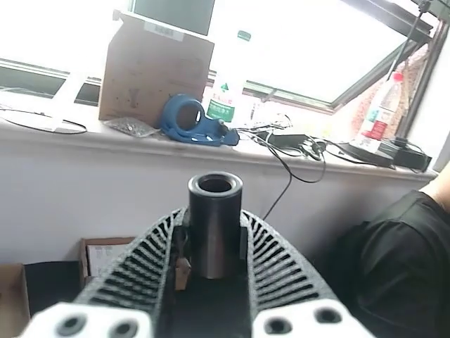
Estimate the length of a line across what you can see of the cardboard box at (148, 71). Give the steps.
True size ≈ 19.4 cm
Endpoints: (106, 64), (206, 83)
Size in the image = √((206 − 106)² + (83 − 64)²) = 102 px
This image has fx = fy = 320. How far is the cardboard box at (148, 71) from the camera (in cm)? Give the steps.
Depth = focal length × true size / size in the image = 320 × 19.4 / 102 = 60.9 cm
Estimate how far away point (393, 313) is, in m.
0.683
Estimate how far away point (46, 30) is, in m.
0.622
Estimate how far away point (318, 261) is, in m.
0.953
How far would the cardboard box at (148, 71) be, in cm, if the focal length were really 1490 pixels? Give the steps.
Depth = focal length × true size / size in the image = 1490 × 19.4 / 102 = 283.4 cm
